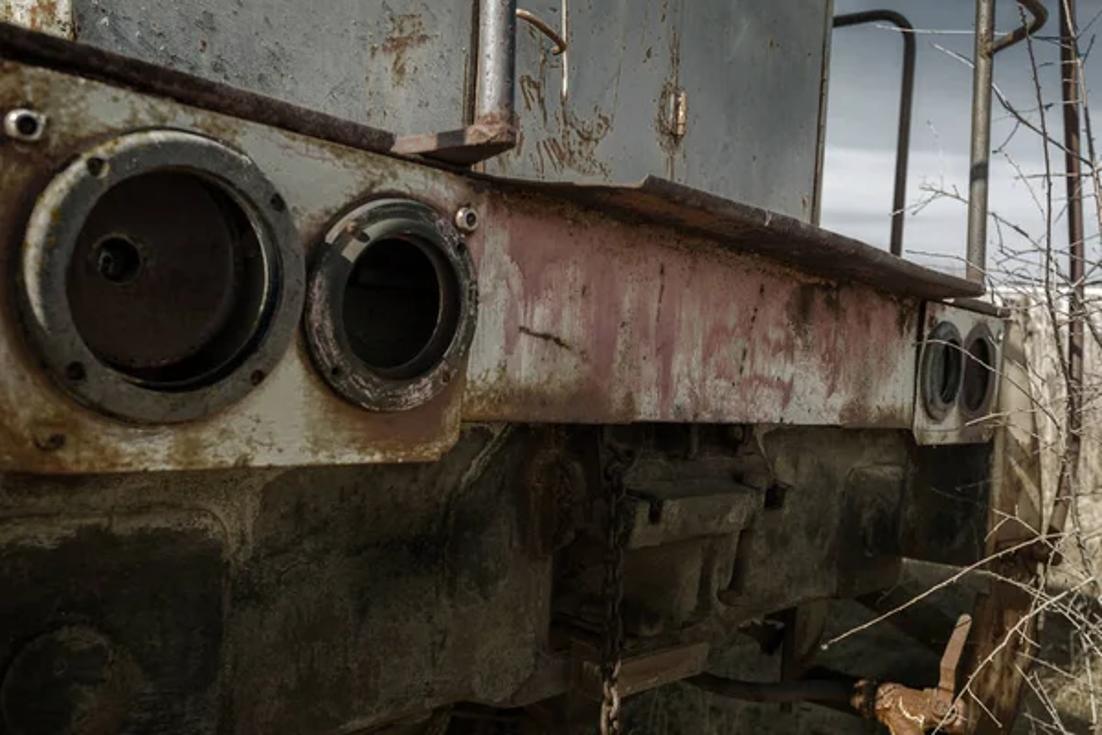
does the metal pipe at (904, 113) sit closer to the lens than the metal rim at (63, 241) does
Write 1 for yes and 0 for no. 0
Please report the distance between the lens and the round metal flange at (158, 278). 1.33 metres
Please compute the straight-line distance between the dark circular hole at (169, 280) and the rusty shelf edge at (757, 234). 0.79 metres
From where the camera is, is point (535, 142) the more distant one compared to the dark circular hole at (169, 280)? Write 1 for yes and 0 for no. 1
